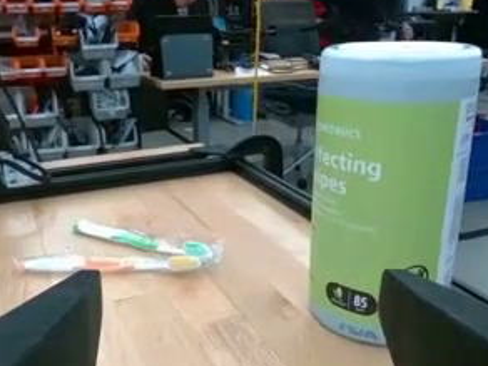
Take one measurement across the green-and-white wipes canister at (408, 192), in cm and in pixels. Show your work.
Physical size ≈ 10.2 cm
Edges: (312, 185), (462, 197)
Apparent size = √((462 - 312)² + (197 - 185)²) = 150 px
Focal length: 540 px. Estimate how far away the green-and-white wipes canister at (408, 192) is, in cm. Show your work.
Depth = focal length × physical size / apparent size = 540 × 10.2 / 150 = 36.7 cm
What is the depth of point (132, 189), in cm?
77.7
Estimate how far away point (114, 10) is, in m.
2.234
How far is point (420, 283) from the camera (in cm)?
9.6
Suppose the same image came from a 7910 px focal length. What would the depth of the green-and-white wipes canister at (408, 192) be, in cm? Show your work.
Depth = focal length × physical size / apparent size = 7910 × 10.2 / 150 = 537.9 cm
